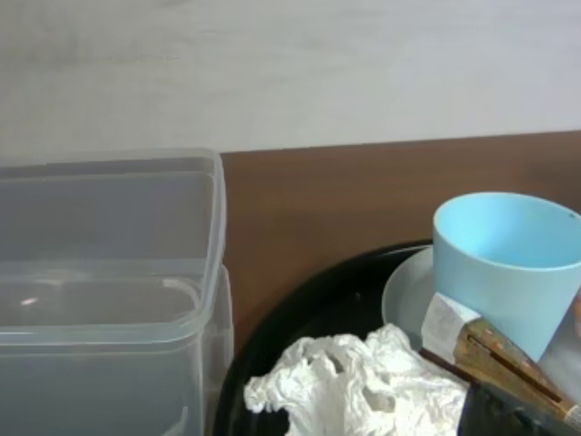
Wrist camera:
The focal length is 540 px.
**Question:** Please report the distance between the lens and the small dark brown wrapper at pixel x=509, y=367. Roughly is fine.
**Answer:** 11 in from the camera.

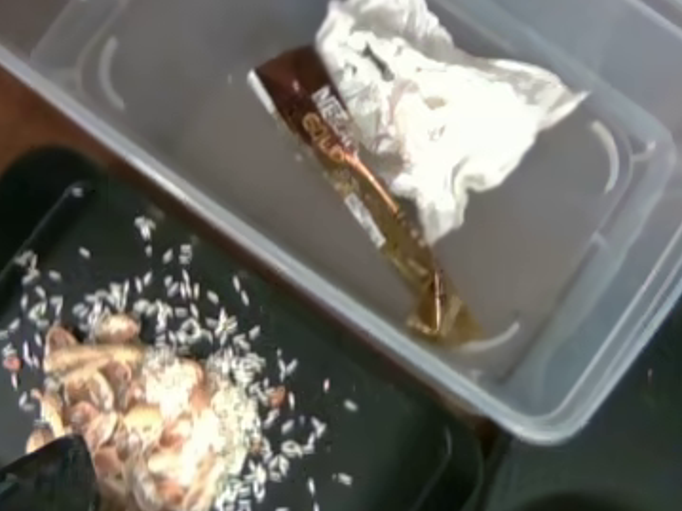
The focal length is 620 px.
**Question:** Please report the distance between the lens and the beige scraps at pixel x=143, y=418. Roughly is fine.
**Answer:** 12 in from the camera.

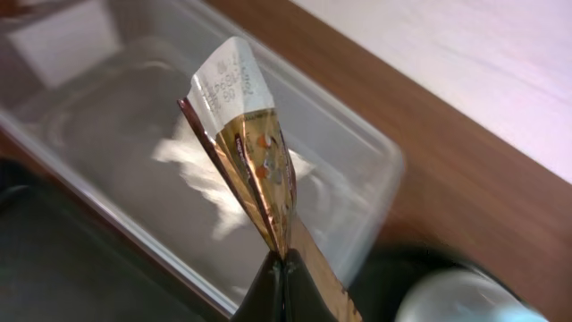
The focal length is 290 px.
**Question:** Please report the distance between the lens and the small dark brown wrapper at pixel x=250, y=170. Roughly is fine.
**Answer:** 3 in from the camera.

